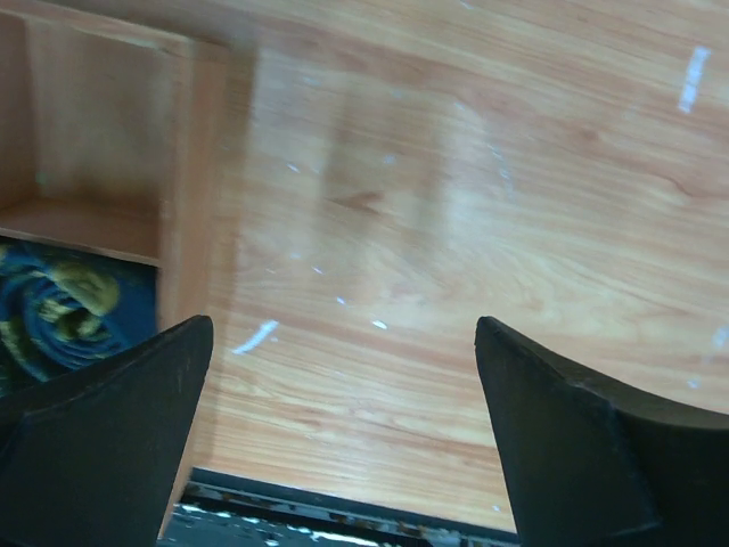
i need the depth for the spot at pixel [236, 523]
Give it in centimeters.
31.1 cm
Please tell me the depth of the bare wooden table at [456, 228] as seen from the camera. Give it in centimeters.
22.5 cm
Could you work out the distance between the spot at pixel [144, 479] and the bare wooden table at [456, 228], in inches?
6.8 in
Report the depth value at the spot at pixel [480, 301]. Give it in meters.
0.241 m
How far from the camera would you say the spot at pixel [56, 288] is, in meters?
0.194 m
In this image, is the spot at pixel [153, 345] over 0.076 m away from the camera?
yes
